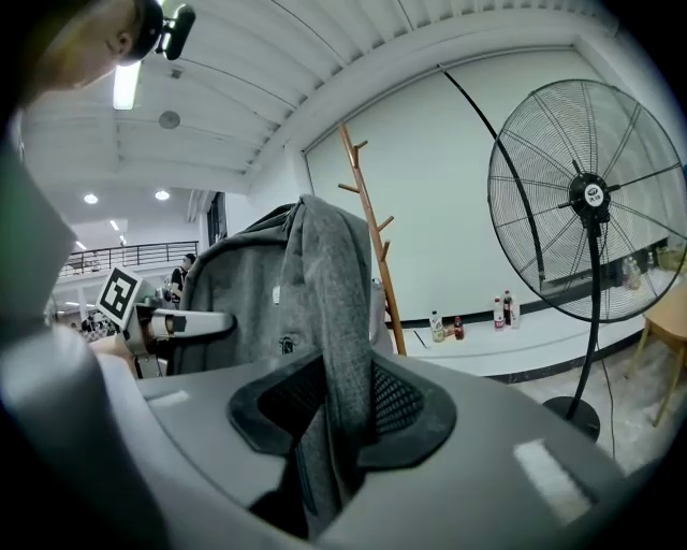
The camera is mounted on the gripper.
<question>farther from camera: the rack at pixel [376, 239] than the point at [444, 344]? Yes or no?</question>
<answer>no</answer>
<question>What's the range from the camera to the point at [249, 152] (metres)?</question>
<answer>1.806 m</answer>
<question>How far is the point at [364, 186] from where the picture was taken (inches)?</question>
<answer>23.5 in</answer>
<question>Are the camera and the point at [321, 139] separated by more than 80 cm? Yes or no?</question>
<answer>yes</answer>
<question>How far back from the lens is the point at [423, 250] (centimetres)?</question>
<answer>113.9 cm</answer>
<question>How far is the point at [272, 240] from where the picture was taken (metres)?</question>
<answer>0.154 m</answer>
